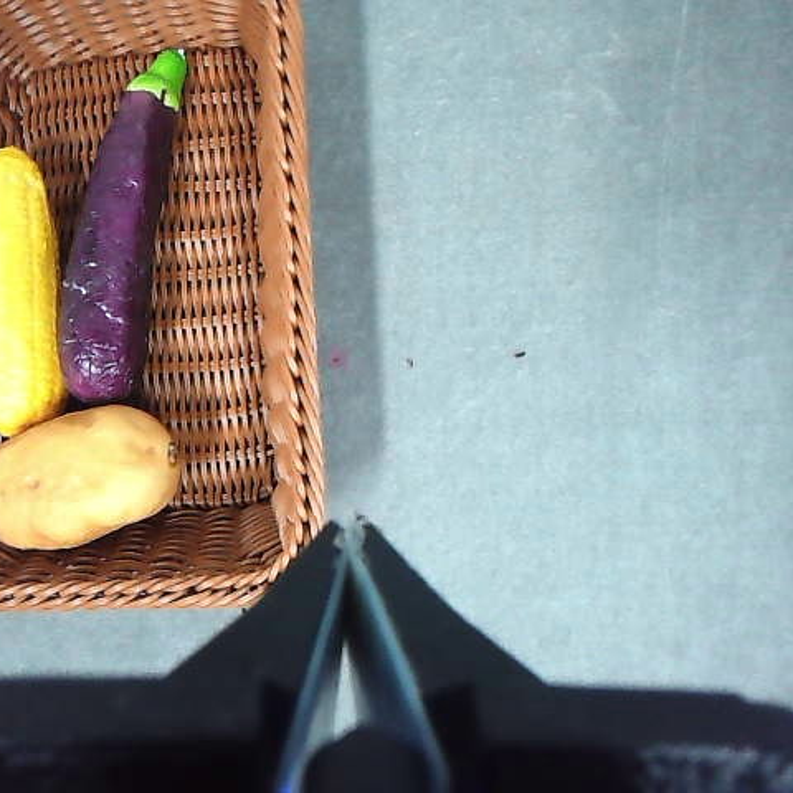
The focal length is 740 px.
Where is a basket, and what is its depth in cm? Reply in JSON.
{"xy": [284, 332], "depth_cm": 30.0}
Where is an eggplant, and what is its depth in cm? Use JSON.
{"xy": [119, 243], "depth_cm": 32.8}
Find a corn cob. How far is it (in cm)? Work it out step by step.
Location: (9, 308)
Opposite edges: (2, 149), (17, 433)
Apparent size = √((17 − 2)² + (433 − 149)²) = 284 px
Physical size ≈ 12.9 cm
Depth = focal length × physical size / apparent size = 740 × 12.9 / 284 = 33.6 cm
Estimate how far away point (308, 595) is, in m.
0.098
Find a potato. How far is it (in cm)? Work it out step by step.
Location: (81, 478)
Opposite edges: (58, 416), (102, 537)
Apparent size = √((102 − 58)² + (537 − 416)²) = 129 px
Physical size ≈ 5.6 cm
Depth = focal length × physical size / apparent size = 740 × 5.6 / 129 = 32.1 cm
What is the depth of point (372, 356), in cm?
37.2
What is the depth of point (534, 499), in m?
0.363
